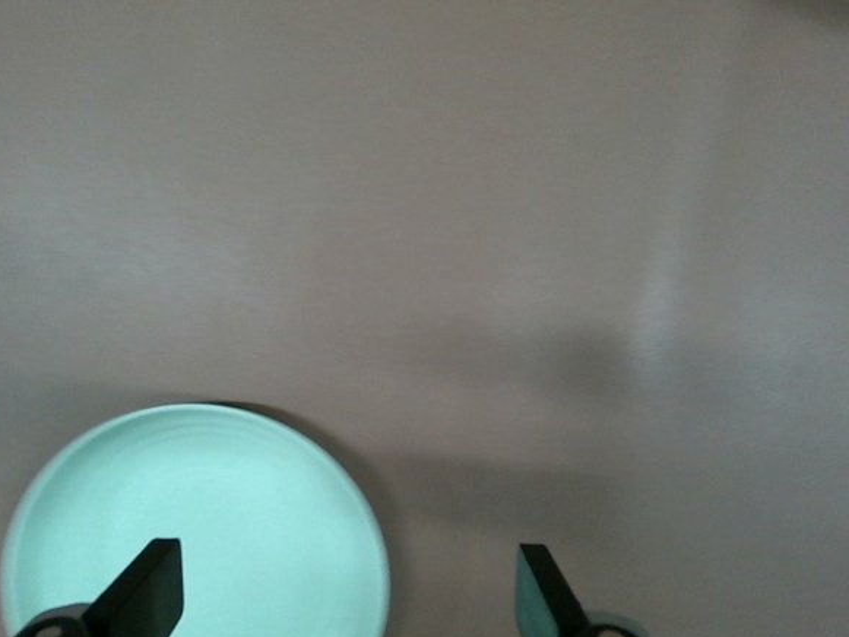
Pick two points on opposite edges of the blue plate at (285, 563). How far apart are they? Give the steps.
Actual span ≈ 19.9 cm
Opposite edges: (3, 552), (385, 552)
Span in the image = 385 - 3 = 382 px
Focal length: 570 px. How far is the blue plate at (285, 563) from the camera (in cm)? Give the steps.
Depth = focal length * actual span / span in the image = 570 * 19.9 / 382 = 29.7 cm
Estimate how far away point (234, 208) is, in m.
0.308
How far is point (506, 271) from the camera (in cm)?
31.7
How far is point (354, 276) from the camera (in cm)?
31.4
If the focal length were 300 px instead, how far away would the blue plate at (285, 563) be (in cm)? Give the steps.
Depth = focal length * actual span / span in the image = 300 * 19.9 / 382 = 15.6 cm
